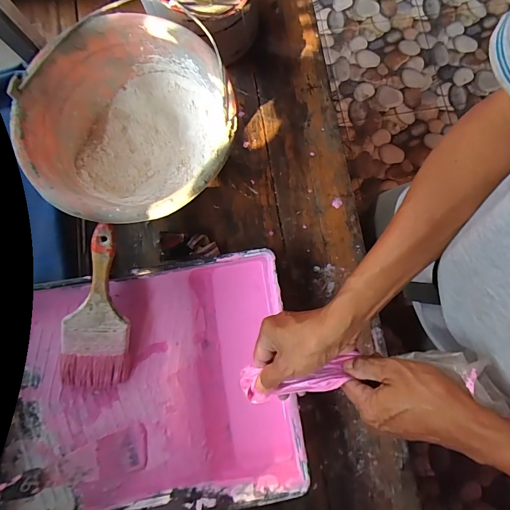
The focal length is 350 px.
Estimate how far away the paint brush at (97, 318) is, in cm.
40.9
